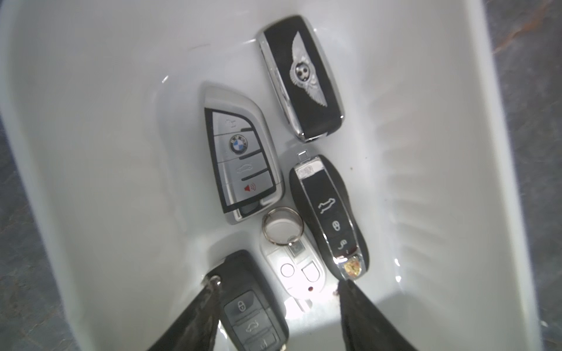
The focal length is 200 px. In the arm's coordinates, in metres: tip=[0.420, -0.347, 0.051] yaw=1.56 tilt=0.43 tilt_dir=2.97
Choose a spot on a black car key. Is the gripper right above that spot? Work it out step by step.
Black car key: at (252, 316)
Where the gripper would land: (275, 260)
Gap right in the picture ≈ -0.015 m
Gap up in the picture ≈ -0.030 m
Picture right, in the arm's axes = (cos(yaw), sin(yaw)) = (cos(1.56), sin(1.56)) = (0.011, 1.000)
Picture up, in the arm's axes = (-sin(yaw), cos(yaw)) = (-1.000, 0.011)
Move = gap right · picture right + gap up · picture up = -0.015 · (0.011, 1.000) + (-0.030) · (-1.000, 0.011) = (0.030, -0.015) m
Goal = tip + move = (0.420, -0.347) + (0.030, -0.015) = (0.450, -0.362) m
Length of the move = √(0.030² + (-0.015)²) = 0.034 m
Lined up (within 0.02 m)? 0.034 ≥ 0.02, so no
